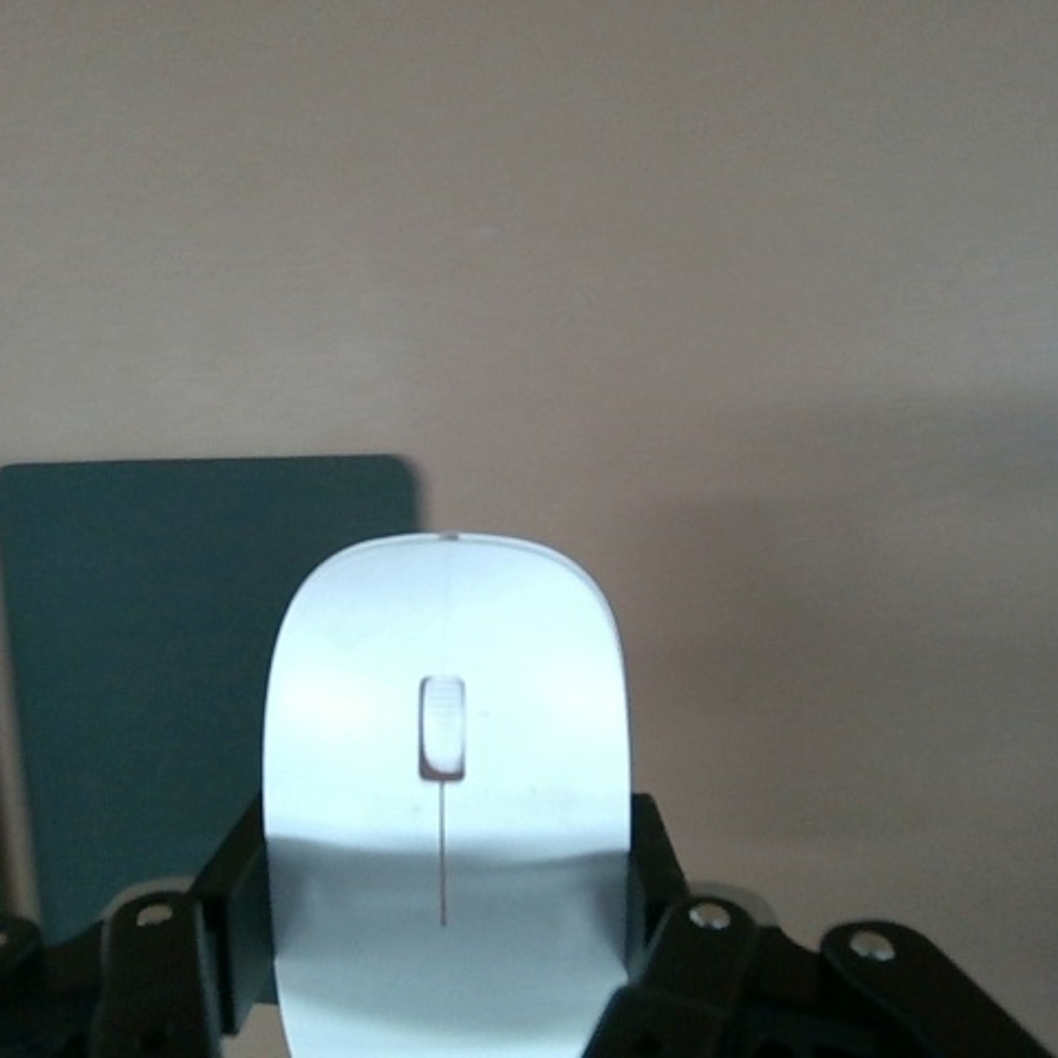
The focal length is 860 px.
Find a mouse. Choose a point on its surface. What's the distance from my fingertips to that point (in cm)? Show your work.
Where the fingertips would meet: pixel (453, 861), depth ≈ 16.4 cm
Mouse: pixel (448, 787), depth ≈ 12.4 cm
Ahead = object depth − fingertip depth = 12.4 − 16.4 = -4.0 cm
Right of the fingertips ≈ 0.2 cm
Down from the fingertips ≈ -2.6 cm
Straight-line distance = √(ahead² + right² + down²) = √((-4.0)² + 0.2² + (-2.6)²) = 4.8 cm
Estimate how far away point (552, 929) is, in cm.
12.6
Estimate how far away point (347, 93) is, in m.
0.274
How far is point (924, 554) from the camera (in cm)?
27.1
